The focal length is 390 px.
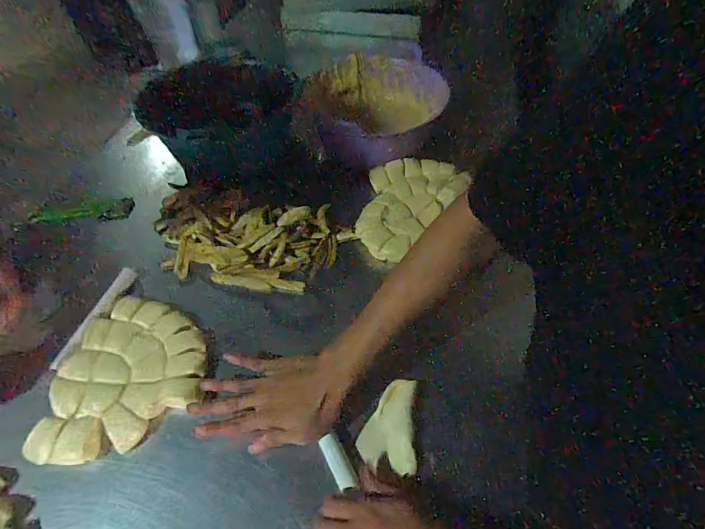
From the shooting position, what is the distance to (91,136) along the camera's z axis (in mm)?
703

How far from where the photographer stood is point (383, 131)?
2.198ft

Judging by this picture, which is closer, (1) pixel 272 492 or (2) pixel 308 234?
(1) pixel 272 492

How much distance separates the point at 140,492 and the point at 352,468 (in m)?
0.242

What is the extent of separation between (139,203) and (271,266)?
29.6 centimetres

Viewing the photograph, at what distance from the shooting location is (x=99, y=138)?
708 mm

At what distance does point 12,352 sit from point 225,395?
1.060 ft

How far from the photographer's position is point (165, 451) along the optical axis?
0.458 m

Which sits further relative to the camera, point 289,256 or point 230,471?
point 289,256

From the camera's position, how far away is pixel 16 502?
41.9 centimetres

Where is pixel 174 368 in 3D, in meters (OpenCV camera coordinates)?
(-0.229, 0.133, 0.496)

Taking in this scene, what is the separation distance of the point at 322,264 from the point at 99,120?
485 millimetres

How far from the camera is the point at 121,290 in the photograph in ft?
1.930

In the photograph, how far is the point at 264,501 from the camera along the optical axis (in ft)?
1.350

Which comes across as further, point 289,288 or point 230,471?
point 289,288

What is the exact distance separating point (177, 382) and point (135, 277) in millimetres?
217

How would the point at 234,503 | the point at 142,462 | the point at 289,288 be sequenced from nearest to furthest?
the point at 234,503 → the point at 142,462 → the point at 289,288

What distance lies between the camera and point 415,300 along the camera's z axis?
42.7 centimetres

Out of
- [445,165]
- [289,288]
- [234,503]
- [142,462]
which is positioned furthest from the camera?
[445,165]

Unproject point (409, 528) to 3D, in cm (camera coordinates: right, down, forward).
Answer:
(5.3, 24.8, 36.3)

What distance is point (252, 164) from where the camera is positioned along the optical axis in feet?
2.300

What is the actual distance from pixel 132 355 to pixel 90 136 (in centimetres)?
44.3

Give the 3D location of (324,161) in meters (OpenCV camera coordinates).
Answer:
(-0.053, -0.193, 0.722)
